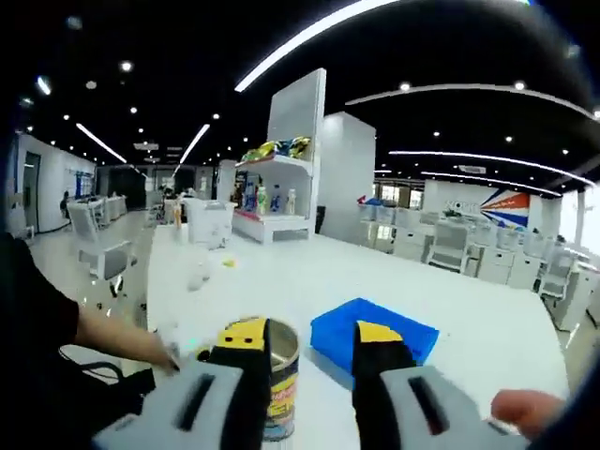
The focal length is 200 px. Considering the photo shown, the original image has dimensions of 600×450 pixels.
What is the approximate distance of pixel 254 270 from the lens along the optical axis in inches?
29.99

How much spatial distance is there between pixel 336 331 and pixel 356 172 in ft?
10.28

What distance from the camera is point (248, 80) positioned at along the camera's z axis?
1944 millimetres

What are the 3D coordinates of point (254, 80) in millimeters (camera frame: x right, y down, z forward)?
(-710, -1868, 1951)

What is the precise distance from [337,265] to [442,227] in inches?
69.99

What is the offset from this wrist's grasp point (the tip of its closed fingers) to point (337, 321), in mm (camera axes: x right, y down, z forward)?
(53, 164, 289)

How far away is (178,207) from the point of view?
49.89 inches

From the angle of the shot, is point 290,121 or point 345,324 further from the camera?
point 290,121

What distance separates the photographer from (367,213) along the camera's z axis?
2.79 metres

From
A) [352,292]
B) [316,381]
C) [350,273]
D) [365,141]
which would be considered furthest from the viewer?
[365,141]

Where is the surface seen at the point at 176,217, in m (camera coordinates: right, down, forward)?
(-1.016, -0.069, 1.261)

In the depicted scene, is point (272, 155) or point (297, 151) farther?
point (297, 151)

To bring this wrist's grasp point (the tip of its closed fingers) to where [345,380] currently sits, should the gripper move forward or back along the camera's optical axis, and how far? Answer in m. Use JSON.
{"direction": "forward", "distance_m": 0.151}

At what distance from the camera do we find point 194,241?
100.7 cm

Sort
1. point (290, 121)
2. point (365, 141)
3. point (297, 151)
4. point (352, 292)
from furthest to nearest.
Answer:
point (365, 141)
point (290, 121)
point (297, 151)
point (352, 292)

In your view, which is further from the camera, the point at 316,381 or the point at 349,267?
the point at 349,267

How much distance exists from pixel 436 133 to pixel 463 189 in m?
4.80

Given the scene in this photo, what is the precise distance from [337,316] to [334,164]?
284.1cm

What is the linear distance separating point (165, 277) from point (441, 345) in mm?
893

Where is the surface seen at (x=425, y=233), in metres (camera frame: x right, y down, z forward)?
(1.407, 0.095, 2.133)

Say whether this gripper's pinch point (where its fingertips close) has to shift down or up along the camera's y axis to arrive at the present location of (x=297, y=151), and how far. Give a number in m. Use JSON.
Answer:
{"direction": "up", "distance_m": 0.556}

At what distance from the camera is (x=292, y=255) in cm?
100.1

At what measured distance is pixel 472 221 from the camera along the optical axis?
1694 mm

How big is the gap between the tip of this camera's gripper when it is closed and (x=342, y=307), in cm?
32.7

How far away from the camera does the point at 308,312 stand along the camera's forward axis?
50.9cm

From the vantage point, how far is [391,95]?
2280mm

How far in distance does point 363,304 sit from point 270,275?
403 millimetres
